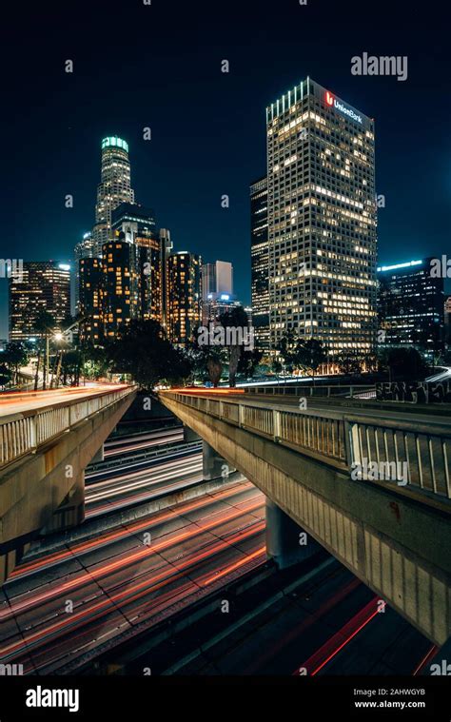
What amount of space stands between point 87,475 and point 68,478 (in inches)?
996

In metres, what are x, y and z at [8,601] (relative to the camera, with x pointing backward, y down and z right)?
(-17.06, 12.34, -11.15)

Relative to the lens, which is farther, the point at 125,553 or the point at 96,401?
the point at 125,553

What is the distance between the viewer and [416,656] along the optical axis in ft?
46.5

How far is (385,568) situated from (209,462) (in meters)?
27.6

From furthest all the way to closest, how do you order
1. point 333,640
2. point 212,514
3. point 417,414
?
point 212,514, point 333,640, point 417,414

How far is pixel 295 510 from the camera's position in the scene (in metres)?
7.45

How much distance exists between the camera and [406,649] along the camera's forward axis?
570 inches

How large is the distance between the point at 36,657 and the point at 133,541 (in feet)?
26.9

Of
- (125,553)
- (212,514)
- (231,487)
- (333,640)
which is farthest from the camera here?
(231,487)

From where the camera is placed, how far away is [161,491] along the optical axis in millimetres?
28875

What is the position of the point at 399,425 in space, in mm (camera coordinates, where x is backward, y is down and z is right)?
(-4613, 897, 2407)

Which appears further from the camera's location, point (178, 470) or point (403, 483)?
point (178, 470)

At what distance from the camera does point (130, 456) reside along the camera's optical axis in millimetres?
37344

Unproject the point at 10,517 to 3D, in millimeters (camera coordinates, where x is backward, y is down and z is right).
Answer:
(-5801, 2737, -3740)

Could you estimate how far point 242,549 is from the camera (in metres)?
21.2

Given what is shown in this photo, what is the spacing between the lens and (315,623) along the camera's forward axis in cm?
1587

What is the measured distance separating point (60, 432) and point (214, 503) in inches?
780

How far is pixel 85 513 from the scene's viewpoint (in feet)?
81.3

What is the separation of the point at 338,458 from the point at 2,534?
585 centimetres

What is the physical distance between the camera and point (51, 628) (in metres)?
15.4

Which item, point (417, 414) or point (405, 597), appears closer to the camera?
point (405, 597)

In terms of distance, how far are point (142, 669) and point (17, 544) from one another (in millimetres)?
11335
